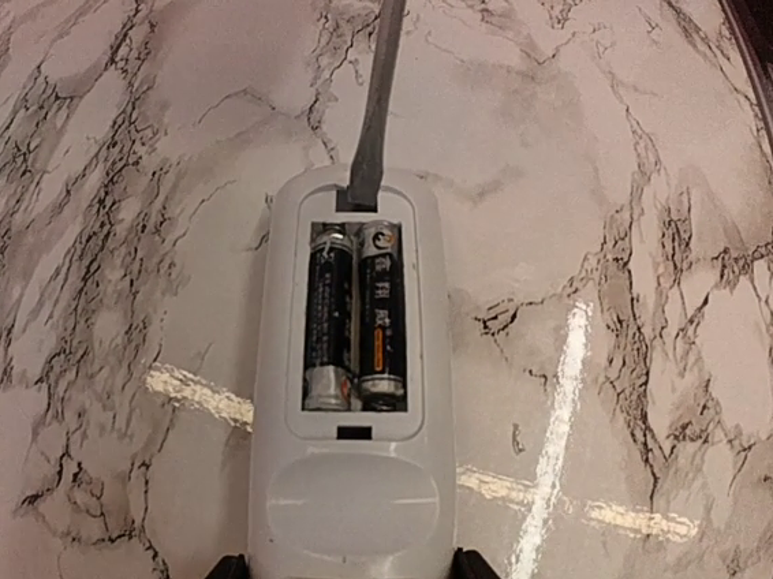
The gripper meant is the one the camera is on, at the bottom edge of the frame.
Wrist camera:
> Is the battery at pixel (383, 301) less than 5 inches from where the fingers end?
yep
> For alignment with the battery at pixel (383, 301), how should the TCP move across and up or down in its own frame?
right by 0.3 inches, then up by 2.1 inches
